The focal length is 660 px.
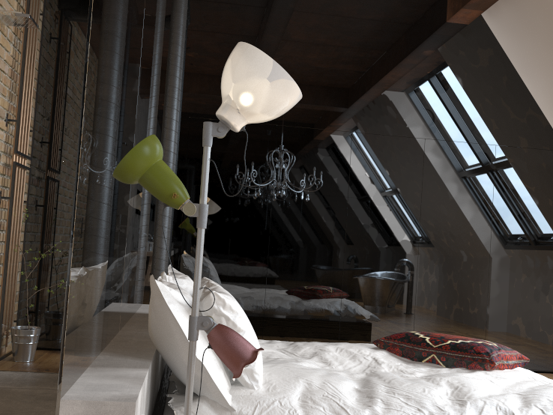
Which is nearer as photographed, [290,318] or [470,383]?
[470,383]

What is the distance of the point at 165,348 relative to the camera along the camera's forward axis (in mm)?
2528

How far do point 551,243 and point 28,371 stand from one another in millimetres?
4489

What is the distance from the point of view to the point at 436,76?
5919 millimetres

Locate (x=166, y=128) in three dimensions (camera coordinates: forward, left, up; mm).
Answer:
(5368, 883, 635)

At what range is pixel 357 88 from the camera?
5826 millimetres

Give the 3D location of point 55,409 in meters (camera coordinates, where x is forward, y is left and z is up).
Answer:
(3.60, 1.20, -1.10)

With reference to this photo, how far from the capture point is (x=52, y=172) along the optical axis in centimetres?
549

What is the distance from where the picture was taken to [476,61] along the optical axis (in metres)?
5.97

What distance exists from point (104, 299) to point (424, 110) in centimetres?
402

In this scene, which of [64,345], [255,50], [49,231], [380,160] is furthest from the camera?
[380,160]

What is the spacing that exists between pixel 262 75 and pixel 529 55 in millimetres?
4445

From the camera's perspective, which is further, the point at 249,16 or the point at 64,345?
the point at 249,16

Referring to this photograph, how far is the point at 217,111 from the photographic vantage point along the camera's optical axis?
2049 mm

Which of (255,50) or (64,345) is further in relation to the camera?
(255,50)

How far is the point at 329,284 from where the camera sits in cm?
571

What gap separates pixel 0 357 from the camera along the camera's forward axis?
185 inches

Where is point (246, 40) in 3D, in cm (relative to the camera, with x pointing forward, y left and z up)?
(573, 26, 144)

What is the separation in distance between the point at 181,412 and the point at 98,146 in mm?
1000

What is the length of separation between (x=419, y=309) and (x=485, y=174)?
133 centimetres

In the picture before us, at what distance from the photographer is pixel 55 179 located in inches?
216

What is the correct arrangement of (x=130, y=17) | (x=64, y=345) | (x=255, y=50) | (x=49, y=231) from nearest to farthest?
(x=64, y=345) → (x=255, y=50) → (x=130, y=17) → (x=49, y=231)

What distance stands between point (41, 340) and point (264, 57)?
4.20m
